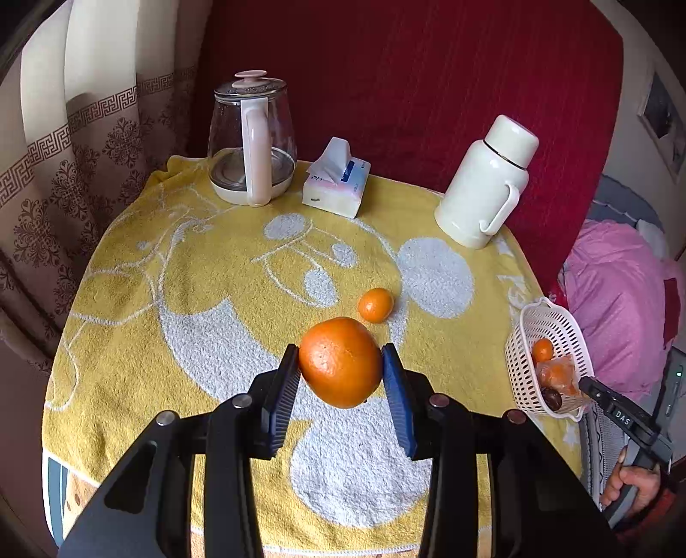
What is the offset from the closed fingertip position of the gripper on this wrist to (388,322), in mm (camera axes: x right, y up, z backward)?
(59, -14, -186)

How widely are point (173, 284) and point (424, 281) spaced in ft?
1.104

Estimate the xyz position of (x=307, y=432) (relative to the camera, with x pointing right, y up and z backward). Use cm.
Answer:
(-3.2, -14.4, -22.4)

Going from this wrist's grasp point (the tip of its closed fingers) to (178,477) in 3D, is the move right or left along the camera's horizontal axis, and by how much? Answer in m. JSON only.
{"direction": "left", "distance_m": 0.045}

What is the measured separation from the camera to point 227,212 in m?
0.375

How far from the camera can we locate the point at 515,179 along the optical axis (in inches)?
12.91

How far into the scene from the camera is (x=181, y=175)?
1.221 feet

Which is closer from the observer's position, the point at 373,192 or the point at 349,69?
the point at 373,192

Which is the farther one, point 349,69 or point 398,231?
point 349,69

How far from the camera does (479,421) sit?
0.069 m

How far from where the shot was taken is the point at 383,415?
24.7 centimetres

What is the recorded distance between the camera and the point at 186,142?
77.8 centimetres

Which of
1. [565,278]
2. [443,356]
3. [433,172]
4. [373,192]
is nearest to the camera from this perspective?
[443,356]

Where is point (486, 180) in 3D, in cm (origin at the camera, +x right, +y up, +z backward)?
(23.3, 16.3, -35.2)

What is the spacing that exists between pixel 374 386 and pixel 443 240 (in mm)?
393

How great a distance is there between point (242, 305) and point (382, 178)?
14.73 inches

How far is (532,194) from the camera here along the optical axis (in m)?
0.806

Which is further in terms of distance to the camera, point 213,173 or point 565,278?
point 565,278

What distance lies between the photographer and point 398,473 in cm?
21.0

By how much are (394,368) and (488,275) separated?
394 millimetres

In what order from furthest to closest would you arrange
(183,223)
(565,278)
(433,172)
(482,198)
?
(565,278)
(433,172)
(482,198)
(183,223)

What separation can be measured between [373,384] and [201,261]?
289 millimetres

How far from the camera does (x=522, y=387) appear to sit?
25.1 cm

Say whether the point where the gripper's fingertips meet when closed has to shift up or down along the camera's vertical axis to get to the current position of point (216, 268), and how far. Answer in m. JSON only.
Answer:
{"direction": "up", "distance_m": 0.053}

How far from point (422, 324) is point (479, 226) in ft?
0.725

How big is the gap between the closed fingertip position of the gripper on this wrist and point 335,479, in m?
0.165

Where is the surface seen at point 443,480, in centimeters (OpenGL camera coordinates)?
(2.5, -4.7, -4.6)
